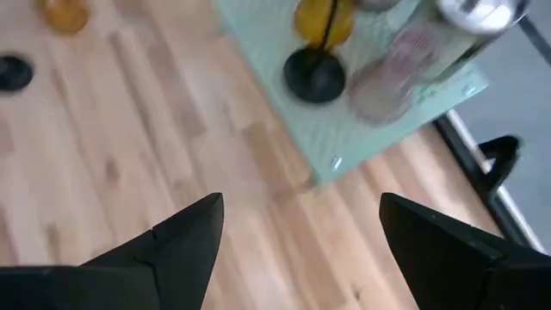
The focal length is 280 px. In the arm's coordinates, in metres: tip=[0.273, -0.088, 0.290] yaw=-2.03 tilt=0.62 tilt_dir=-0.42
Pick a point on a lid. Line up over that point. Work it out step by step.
Lid: pixel (483, 16)
Where the gripper would land: (295, 222)
Error right in the image ~ 0.150 m
Error up in the image ~ 0.155 m
Image right, in the arm's axes = (cos(yaw), sin(yaw)) = (cos(-2.03), sin(-2.03)) = (-0.443, -0.896)
Image up, in the arm's axes = (-sin(yaw), cos(yaw)) = (0.896, -0.443)
Move = error right * image right + error up * image up = 0.150 * (-0.443, -0.896) + 0.155 * (0.896, -0.443) = (0.072, -0.203) m
Goal = tip + move = (0.273, -0.088) + (0.072, -0.203) = (0.345, -0.291) m
Distance to move = sqrt(0.072**2 + (-0.203)**2) = 0.215 m
Lined up before the move (within 0.02 m)? 0.215 >= 0.02, so no
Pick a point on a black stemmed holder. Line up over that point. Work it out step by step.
Black stemmed holder: pixel (314, 74)
Where the gripper would land: (295, 222)
Error right in the image ~ 0.019 m
Error up in the image ~ 0.147 m
Image right, in the arm's axes = (cos(yaw), sin(yaw)) = (cos(-2.03), sin(-2.03)) = (-0.443, -0.896)
Image up, in the arm's axes = (-sin(yaw), cos(yaw)) = (0.896, -0.443)
Move = error right * image right + error up * image up = 0.019 * (-0.443, -0.896) + 0.147 * (0.896, -0.443) = (0.123, -0.082) m
Goal = tip + move = (0.273, -0.088) + (0.123, -0.082) = (0.396, -0.170) m
Distance to move = sqrt(0.123**2 + (-0.082)**2) = 0.148 m
Lined up before the move (within 0.02 m)? 0.148 >= 0.02, so no
